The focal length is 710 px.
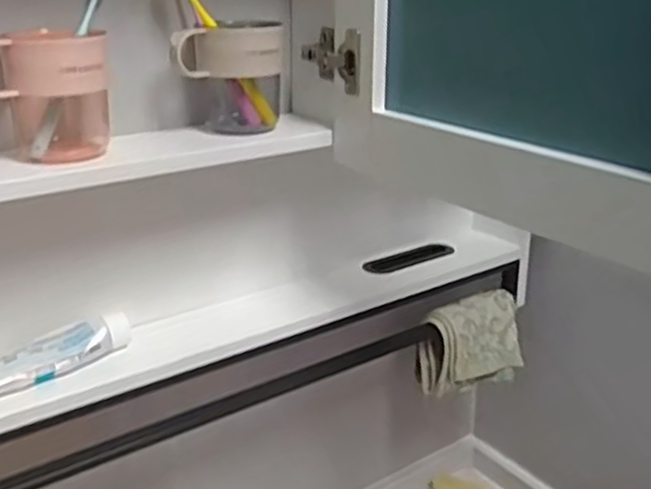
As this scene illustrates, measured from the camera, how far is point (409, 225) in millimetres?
948

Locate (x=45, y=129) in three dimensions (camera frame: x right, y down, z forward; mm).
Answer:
(-230, -95, 567)

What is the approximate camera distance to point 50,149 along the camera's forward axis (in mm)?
591

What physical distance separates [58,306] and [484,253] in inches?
19.69

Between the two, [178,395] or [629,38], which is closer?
[629,38]

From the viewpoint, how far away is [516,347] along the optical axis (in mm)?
909

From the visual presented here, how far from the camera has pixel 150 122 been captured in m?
0.68

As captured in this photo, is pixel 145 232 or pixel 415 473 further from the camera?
pixel 415 473

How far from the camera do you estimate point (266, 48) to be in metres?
0.64

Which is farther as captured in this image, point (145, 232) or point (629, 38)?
point (145, 232)

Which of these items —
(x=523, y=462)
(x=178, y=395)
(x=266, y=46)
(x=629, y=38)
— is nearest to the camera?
(x=629, y=38)

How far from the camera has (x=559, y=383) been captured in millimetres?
956

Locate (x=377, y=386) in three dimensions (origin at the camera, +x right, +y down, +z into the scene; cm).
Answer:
(7.9, 21.4, 112.0)

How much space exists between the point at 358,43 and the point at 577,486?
67.6 cm

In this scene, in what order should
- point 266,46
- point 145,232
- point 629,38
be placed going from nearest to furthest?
point 629,38, point 266,46, point 145,232

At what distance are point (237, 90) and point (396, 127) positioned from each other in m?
0.16

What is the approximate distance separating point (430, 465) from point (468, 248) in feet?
1.27

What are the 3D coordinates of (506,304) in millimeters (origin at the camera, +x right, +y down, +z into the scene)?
(227, 73, 921)

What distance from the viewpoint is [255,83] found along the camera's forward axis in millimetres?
670

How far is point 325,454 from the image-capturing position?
111.2 centimetres

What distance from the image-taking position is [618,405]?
890mm

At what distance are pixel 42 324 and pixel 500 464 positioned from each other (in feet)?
2.24

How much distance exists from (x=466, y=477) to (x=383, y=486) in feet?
0.40
